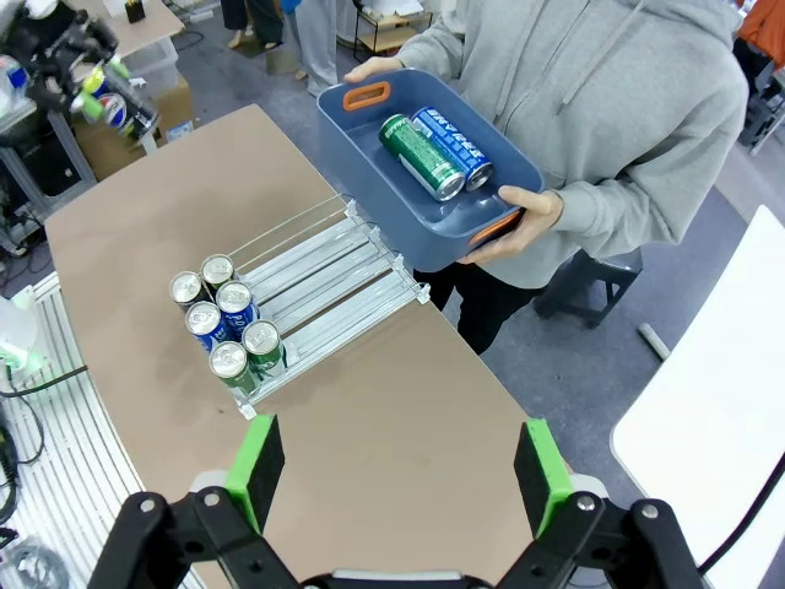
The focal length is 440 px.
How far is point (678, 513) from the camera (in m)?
0.66
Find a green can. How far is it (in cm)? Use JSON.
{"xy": [439, 177], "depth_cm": 55.5}
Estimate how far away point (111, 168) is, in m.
1.78
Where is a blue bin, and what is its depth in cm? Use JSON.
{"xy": [432, 232], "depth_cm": 48.4}
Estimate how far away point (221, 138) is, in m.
0.92
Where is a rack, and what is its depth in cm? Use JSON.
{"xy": [323, 276], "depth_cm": 78.6}
